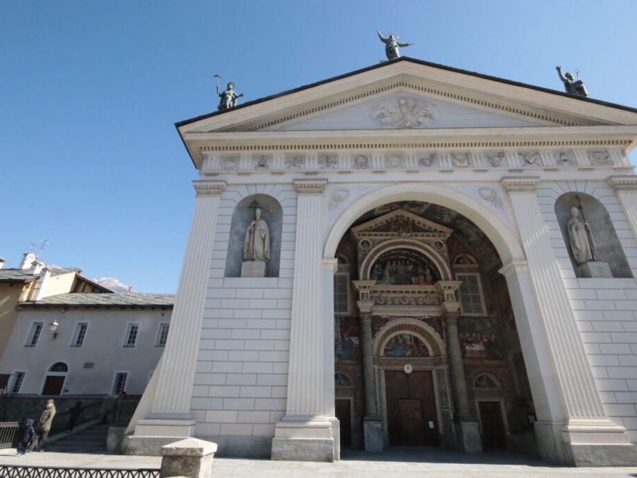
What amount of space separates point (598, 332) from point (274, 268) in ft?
29.2

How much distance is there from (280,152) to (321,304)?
5489 mm

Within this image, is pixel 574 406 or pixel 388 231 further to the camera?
pixel 388 231

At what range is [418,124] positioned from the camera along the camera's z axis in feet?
42.2

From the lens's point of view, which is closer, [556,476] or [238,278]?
[556,476]

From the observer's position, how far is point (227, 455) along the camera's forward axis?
8.66 metres

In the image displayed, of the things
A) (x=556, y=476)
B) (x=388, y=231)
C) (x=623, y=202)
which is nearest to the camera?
(x=556, y=476)

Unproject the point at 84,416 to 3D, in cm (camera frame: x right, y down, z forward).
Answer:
(-1111, 842, 1767)

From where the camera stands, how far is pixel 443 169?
39.7 ft

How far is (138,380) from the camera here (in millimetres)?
19702

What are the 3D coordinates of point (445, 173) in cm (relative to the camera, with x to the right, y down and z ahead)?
(418, -216, 1207)

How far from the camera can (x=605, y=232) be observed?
11240 mm

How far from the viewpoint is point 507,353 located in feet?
44.7

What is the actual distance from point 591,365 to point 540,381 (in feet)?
4.42

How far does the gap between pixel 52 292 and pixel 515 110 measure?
26989mm

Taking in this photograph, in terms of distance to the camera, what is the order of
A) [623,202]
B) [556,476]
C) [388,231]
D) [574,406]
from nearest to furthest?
[556,476], [574,406], [623,202], [388,231]

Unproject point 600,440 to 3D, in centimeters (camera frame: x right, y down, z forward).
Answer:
(642, 458, 835)

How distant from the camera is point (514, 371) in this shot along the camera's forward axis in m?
13.1

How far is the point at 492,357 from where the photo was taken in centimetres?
1382

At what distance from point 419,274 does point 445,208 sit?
3067 mm

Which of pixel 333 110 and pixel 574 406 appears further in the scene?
pixel 333 110

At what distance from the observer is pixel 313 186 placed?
11759mm

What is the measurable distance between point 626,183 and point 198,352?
542 inches
